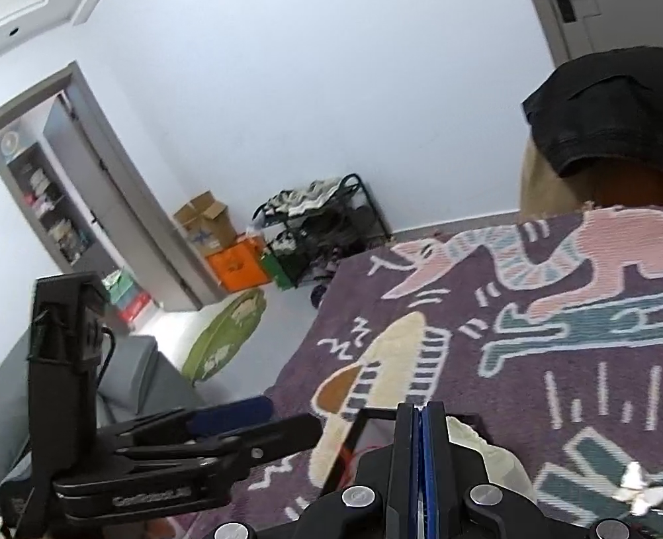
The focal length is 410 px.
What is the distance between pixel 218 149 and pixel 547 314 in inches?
88.35

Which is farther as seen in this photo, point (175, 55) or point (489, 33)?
point (175, 55)

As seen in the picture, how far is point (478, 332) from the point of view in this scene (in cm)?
39.1

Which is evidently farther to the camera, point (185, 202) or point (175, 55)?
point (185, 202)

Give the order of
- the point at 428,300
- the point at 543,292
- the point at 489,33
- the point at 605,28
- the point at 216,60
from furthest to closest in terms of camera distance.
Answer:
the point at 216,60
the point at 489,33
the point at 605,28
the point at 428,300
the point at 543,292

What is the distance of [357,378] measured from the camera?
43.1 cm

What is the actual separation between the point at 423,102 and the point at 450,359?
1504mm

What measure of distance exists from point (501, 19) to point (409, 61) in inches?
16.61

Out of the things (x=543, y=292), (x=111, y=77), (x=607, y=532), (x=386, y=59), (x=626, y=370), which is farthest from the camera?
(x=111, y=77)

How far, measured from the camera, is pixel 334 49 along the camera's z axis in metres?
1.632

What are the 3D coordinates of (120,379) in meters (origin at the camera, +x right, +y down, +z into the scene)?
(-0.880, 0.409, 1.465)

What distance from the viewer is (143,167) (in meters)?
2.652

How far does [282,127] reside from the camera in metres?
2.009

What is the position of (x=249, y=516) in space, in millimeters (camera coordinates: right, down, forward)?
(-91, 235, 342)

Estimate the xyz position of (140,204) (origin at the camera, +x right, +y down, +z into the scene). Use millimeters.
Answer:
(-1344, -465, 2604)

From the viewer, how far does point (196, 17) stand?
1763mm

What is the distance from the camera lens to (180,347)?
8.726ft

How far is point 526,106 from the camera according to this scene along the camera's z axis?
2.003 ft

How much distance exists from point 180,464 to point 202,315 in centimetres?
288.4

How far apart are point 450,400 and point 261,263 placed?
7.375 feet

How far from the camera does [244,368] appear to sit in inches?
79.04

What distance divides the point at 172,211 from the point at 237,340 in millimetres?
1107

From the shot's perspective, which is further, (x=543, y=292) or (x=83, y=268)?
(x=83, y=268)
